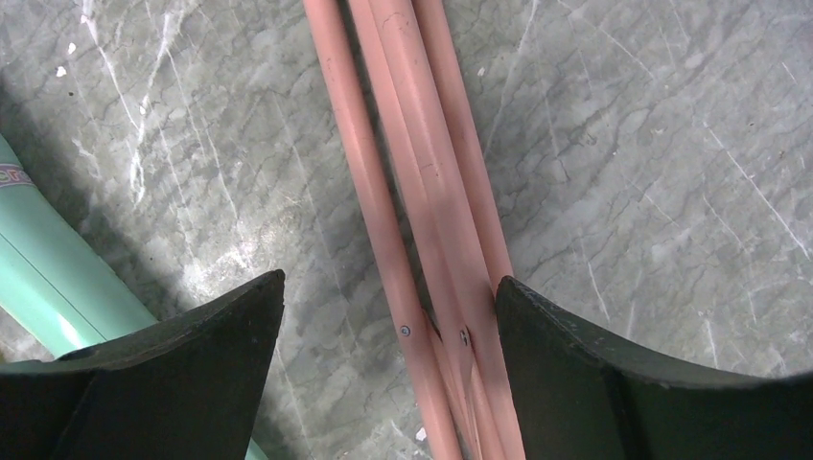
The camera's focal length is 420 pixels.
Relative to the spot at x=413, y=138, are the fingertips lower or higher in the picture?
Lower
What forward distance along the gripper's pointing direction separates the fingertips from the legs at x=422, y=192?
27mm
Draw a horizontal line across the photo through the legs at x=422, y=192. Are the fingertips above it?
No
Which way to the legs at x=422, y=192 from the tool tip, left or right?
Right
